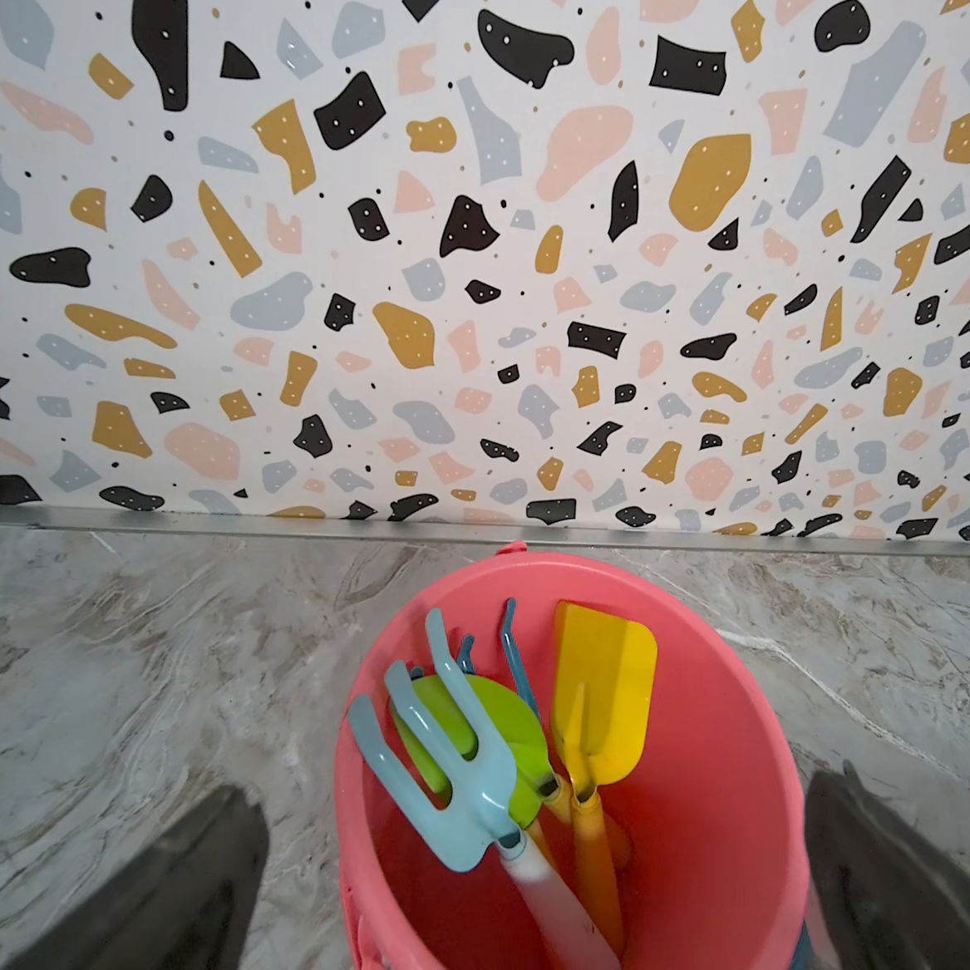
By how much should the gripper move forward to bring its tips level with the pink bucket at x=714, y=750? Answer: approx. 15.1 centimeters
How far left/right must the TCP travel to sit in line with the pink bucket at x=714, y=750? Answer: right by 9.8 centimeters
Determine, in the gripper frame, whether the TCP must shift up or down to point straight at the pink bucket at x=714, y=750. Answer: down
